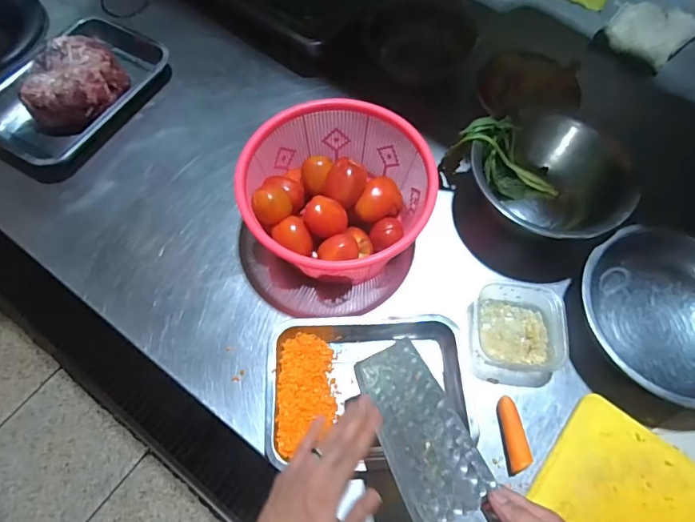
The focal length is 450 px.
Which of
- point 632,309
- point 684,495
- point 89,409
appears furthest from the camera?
point 89,409

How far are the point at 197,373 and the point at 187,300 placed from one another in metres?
0.108

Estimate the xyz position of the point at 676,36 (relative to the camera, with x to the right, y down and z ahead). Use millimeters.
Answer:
(602, -411, 828)

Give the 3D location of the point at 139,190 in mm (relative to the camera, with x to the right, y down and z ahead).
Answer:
(-325, -111, 706)

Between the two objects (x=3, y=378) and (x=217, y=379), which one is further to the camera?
(x=3, y=378)

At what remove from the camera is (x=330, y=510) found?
423 mm

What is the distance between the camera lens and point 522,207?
0.695 meters

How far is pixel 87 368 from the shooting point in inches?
53.39

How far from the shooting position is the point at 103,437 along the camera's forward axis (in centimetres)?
128.2

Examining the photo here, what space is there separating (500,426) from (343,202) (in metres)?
0.353

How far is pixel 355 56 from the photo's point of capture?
2.559ft

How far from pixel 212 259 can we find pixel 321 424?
31.3 cm

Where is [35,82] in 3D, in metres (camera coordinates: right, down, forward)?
(-0.478, -0.273, 0.693)

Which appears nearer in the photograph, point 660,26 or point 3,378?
point 660,26

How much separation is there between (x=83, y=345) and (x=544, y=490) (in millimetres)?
1333

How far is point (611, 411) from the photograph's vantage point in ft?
1.877

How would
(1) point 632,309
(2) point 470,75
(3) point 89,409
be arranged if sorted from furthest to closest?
(3) point 89,409, (2) point 470,75, (1) point 632,309

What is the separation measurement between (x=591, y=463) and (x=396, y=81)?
645 millimetres

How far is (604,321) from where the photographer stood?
0.631 meters

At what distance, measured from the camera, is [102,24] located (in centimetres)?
82.8

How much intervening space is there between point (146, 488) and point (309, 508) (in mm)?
1037

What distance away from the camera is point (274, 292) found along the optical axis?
647 mm

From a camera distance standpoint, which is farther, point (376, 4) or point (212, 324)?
point (376, 4)
